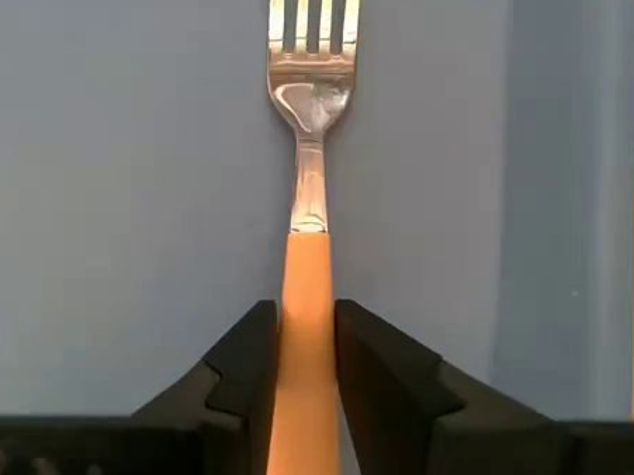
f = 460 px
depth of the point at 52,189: 11.3 cm
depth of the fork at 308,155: 11.2 cm
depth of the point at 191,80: 12.2 cm
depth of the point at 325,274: 10.4 cm
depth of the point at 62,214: 11.3 cm
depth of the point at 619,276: 12.9 cm
